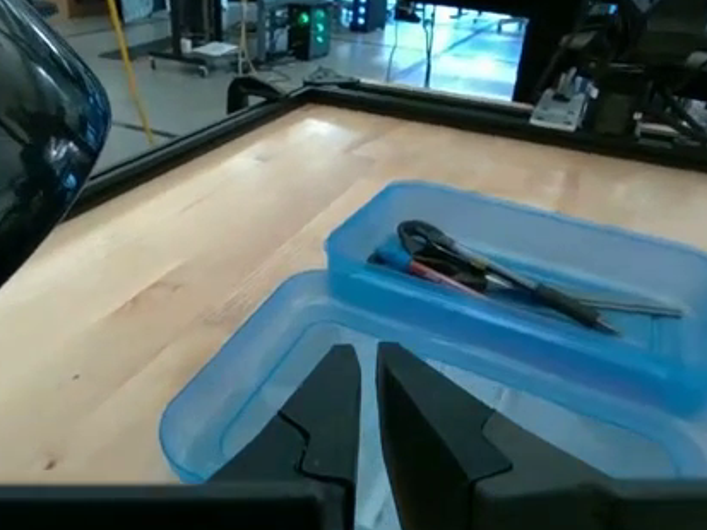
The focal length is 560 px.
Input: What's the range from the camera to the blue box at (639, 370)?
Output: 25 centimeters
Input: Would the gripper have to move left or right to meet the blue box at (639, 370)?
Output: right
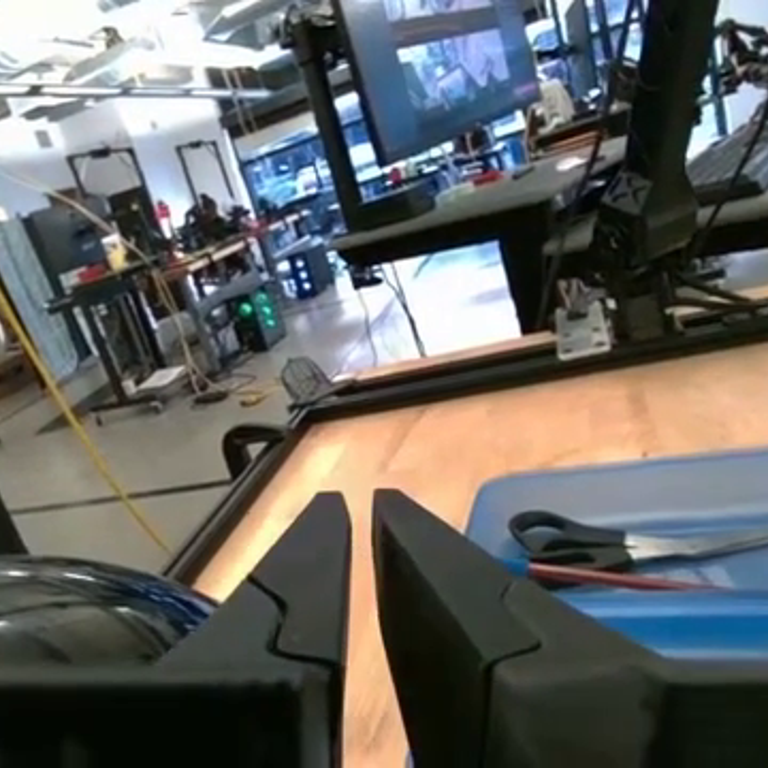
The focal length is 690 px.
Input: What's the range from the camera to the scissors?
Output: 41 centimeters
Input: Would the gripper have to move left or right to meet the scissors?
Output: right
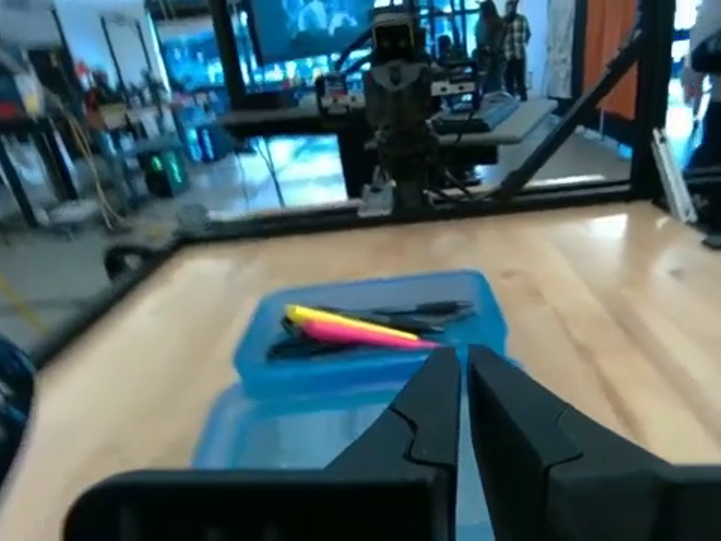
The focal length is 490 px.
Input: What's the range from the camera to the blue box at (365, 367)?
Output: 37 centimeters
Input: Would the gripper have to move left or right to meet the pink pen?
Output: left
